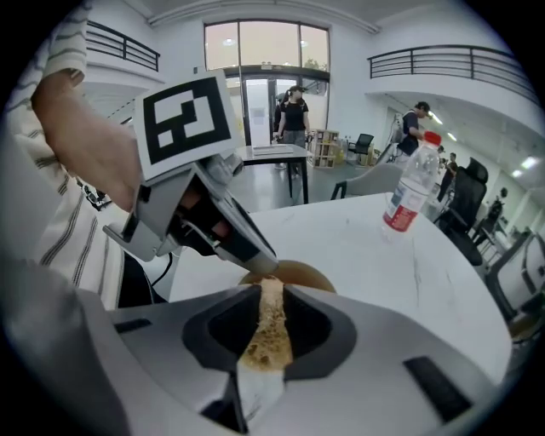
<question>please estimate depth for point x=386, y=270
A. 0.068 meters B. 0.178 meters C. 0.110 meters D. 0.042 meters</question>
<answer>B</answer>
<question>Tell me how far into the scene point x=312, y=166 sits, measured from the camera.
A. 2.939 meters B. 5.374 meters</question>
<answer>A</answer>
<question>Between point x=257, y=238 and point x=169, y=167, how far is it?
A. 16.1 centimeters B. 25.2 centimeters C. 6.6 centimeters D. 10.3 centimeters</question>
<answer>D</answer>
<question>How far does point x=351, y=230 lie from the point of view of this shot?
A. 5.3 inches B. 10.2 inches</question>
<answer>B</answer>
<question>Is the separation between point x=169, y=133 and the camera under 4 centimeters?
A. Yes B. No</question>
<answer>B</answer>
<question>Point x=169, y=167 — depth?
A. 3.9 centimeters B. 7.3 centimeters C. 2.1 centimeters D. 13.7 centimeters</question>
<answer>B</answer>
